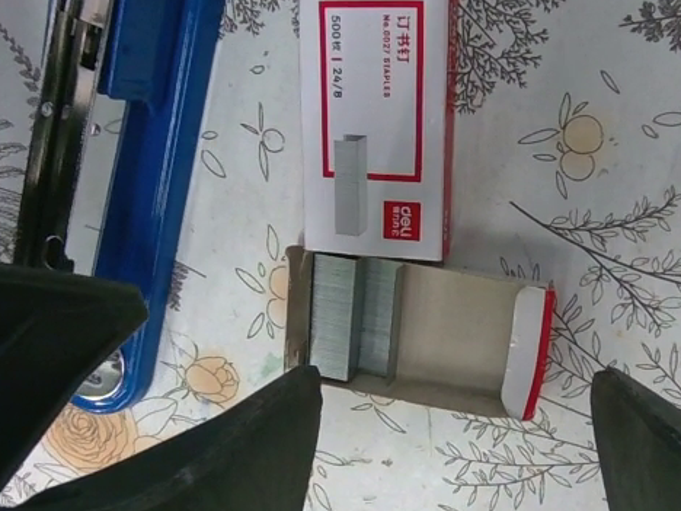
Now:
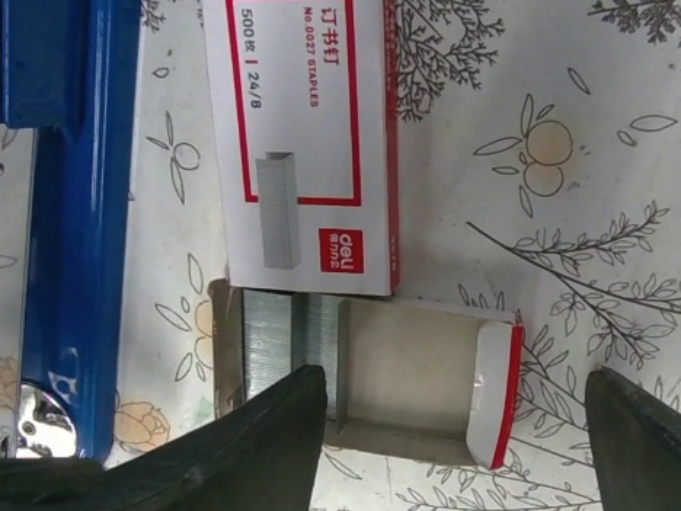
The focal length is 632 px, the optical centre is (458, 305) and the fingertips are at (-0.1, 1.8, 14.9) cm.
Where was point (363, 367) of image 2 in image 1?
[413, 327]
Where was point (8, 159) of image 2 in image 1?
[104, 123]
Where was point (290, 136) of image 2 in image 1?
[364, 122]
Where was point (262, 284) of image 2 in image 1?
[332, 249]
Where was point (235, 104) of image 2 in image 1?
[320, 93]
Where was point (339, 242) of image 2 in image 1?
[400, 213]
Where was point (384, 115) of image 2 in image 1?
[444, 107]
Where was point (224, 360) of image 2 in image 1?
[294, 318]
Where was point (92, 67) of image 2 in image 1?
[178, 56]
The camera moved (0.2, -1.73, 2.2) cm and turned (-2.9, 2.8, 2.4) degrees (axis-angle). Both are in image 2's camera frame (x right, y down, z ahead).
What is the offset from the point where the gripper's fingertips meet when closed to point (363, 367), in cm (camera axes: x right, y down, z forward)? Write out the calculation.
Same point in image 1: (413, 327)
Lens distortion: small
Without the rotation = (413, 327) rotated by (2.9, -2.8, -2.4) degrees = (382, 298)
Shift in y = 298 - 367 = -69 px
Pixels from centre = 298 - 305 = -7 px
Depth = (focal length * move down - pixels from centre * move ahead) / shift = (632 * (-1.73) - (-7) * 2.2) / (-69) = (-1093.36 - (-15.4)) / (-69) = -1077.96 / (-69) = 15.6 cm
Right of the camera = (x - centre x) * depth / focal length = (363 - 458) * 15.6 / 632 = -2.3 cm
Down from the camera = (y - centre y) * depth / focal length = (367 - 305) * 15.6 / 632 = 1.5 cm
From the fingertips = (right, down, depth) - fingertips = (-2.3, 1.5, 15.6) - (-0.1, 1.8, 14.9) = (-2.2, -0.3, 0.7) cm
Would closing now pinch that exact spot? maybe
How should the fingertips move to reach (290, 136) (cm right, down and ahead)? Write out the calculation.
Same point in image 1: (364, 122)
Lens distortion: small
Without the rotation = (364, 122) rotated by (2.9, -2.8, -2.4) degrees = (322, 90)
Shift in y = 90 - 136 = -46 px
Pixels from centre = 90 - 305 = -215 px
Depth = (focal length * move down - pixels from centre * move ahead) / shift = (632 * (-1.73) - (-215) * 2.2) / (-46) = (-1093.36 - (-473)) / (-46) = -620.36 / (-46) = 13.5 cm
Right of the camera = (x - centre x) * depth / focal length = (290 - 458) * 13.5 / 632 = -3.6 cm
Down from the camera = (y - centre y) * depth / focal length = (136 - 305) * 13.5 / 632 = -3.6 cm
From the fingertips = (right, down, depth) - fingertips = (-3.6, -3.6, 13.5) - (-0.1, 1.8, 14.9) = (-3.5, -5.4, -1.4) cm
Would closing now pinch that exact spot? no
